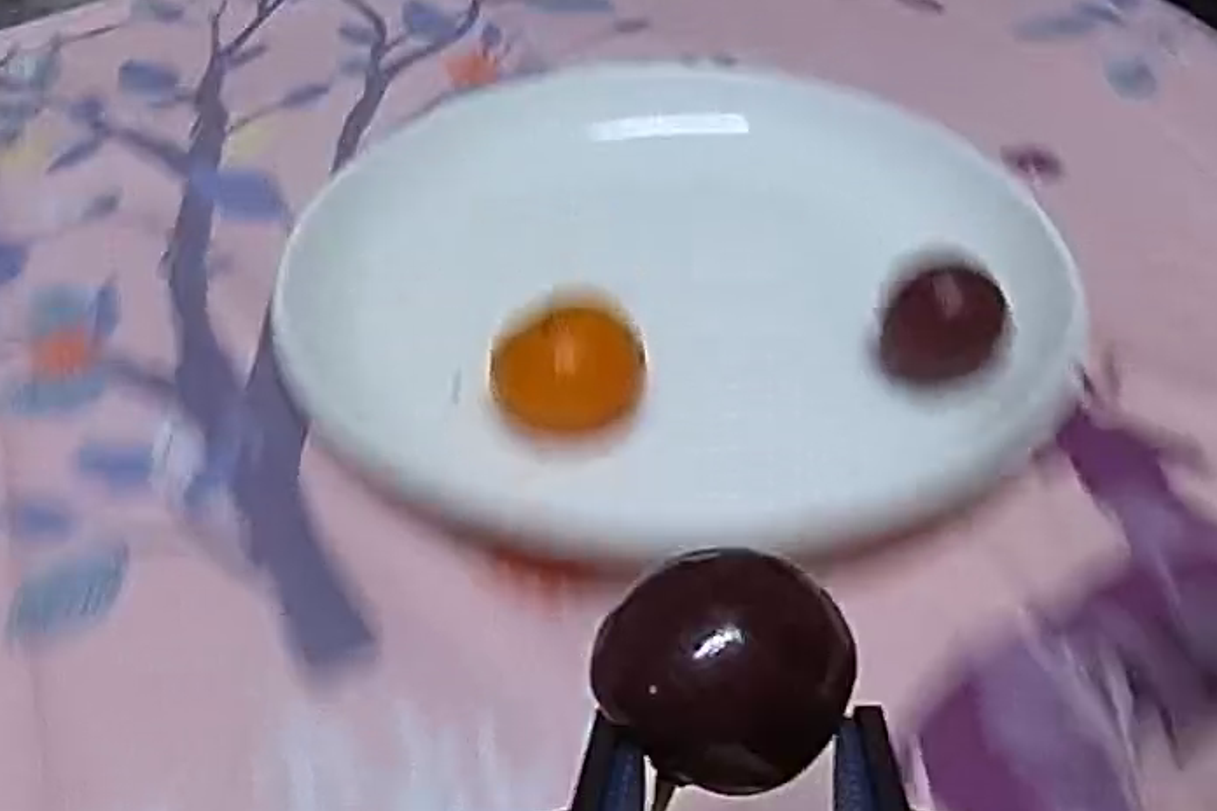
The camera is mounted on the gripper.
### is the dark cherry seen at (x=724, y=658) thinner than 0.01 meters across
a. Yes
b. No
b

### I'd like the distance from the camera to the dark cherry seen at (x=724, y=658).
a. 0.011 meters
b. 0.107 meters
c. 0.024 meters
d. 0.051 meters
b

### Between the dark cherry seen at (x=724, y=658) and the white plate seen at (x=744, y=208), what's the distance?
a. 1.065 meters
b. 0.576 meters
c. 0.311 meters
c

